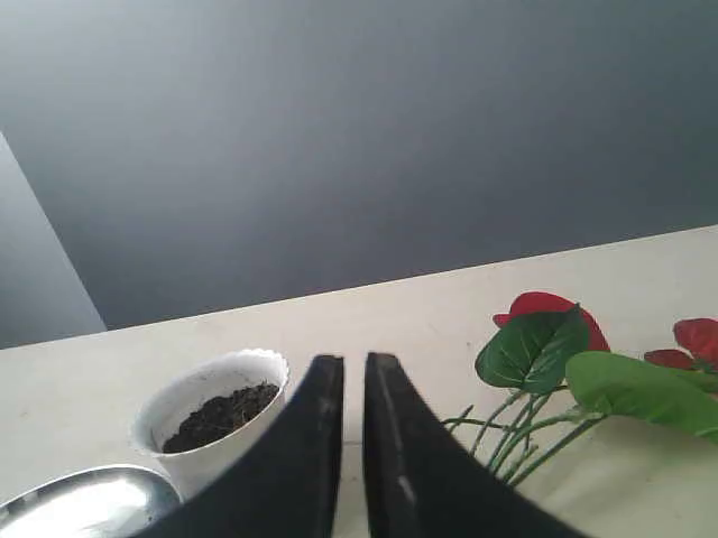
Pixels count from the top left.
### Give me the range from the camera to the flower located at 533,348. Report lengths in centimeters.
39.6cm

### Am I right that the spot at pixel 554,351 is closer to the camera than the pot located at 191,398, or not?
yes

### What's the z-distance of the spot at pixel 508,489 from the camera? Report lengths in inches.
2.8in

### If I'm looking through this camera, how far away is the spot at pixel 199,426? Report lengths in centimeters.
44.4cm

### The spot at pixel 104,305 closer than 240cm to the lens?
yes

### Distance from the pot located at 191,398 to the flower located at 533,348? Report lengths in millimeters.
280mm

